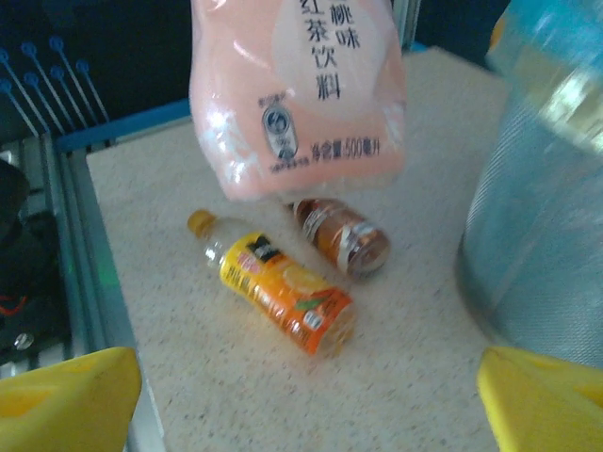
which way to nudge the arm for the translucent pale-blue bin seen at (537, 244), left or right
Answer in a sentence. With the gripper as reference, the translucent pale-blue bin seen at (537, 244) sits to the right.
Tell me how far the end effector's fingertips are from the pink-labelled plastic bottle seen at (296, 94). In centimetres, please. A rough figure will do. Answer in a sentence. Measured from the fingertips, the pink-labelled plastic bottle seen at (296, 94) is 7 cm away.
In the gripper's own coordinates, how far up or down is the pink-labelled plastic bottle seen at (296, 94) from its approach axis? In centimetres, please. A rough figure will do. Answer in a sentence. The up/down move of the end effector in its own frame that lines it up with the pink-labelled plastic bottle seen at (296, 94) is 6 cm up.
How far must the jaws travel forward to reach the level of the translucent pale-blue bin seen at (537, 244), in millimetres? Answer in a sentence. Counting only the direction the gripper points, the translucent pale-blue bin seen at (537, 244) is ahead of the jaw tips by 143 mm.
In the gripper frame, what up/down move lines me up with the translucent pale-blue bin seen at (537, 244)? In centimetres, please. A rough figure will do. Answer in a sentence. In the gripper's own frame, the vertical correction needed to align with the translucent pale-blue bin seen at (537, 244) is 4 cm down.
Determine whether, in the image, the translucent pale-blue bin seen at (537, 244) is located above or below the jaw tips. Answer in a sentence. In the image, the translucent pale-blue bin seen at (537, 244) is above the jaw tips.
